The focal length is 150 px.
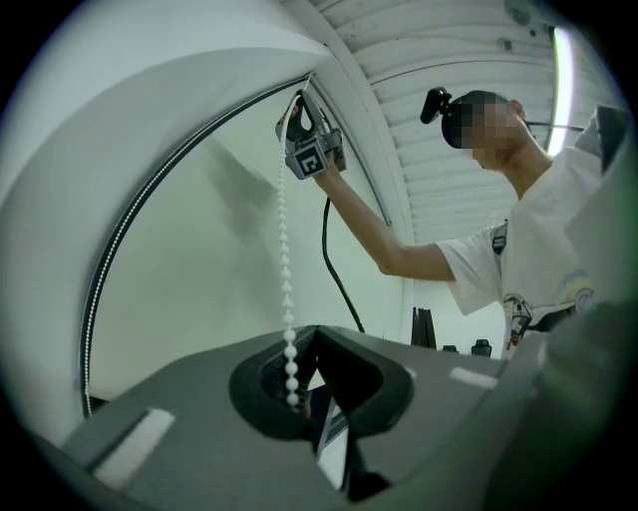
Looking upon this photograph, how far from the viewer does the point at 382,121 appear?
0.88 m

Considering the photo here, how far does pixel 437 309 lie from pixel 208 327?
11.315 feet

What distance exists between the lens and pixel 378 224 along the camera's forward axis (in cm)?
31.1

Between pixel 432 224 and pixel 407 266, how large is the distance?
2.21m

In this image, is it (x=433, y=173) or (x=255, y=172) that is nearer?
(x=255, y=172)

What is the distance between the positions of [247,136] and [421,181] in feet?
5.82

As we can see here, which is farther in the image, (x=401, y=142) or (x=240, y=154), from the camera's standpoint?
(x=401, y=142)

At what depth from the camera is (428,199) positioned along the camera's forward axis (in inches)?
60.83

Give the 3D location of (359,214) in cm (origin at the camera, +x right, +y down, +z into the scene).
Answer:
(8.9, -8.6, 30.9)

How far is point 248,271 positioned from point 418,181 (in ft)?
6.11

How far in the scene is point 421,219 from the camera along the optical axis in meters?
1.87

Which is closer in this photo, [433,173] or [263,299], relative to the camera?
[263,299]

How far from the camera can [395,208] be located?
4.907ft

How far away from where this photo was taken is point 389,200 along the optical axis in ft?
4.62

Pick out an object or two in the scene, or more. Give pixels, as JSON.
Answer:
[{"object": "chain", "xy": [285, 255]}]

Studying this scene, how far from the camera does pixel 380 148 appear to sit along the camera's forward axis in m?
0.97

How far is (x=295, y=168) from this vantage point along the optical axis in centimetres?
26.9

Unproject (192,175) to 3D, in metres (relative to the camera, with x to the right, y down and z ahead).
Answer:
(-0.219, -0.139, 0.201)
